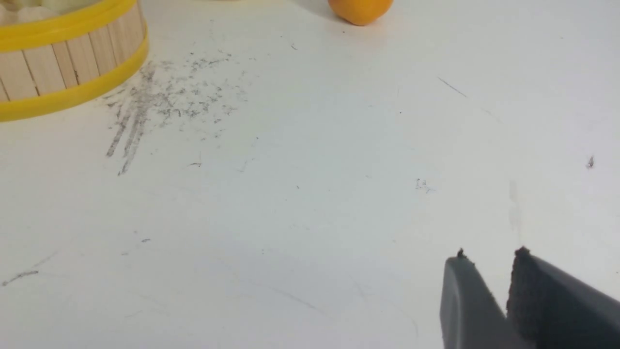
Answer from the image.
Input: What distance is point (456, 202) from the camera at? In centimetres, please. Just the number.
Output: 30.5
Input: What distance is point (176, 333) from the camera at? In centimetres, please. Just the number.
Output: 21.7
Input: What distance is point (75, 96) from the camera at? In centimetres, please. Just the number.
Output: 34.0
Input: What distance is point (319, 76) from the camera at? In centimetres, please. Just the number.
Output: 41.5
Input: What distance is point (445, 236) from the camera at? In centimetres, please. Just the number.
Output: 28.1
Input: What distance is point (323, 310) from the camera at? In centimetres, please. Just the number.
Output: 23.4
Input: What depth does the camera see point (27, 244) at? In centimetres, please. Just the number.
Output: 24.6
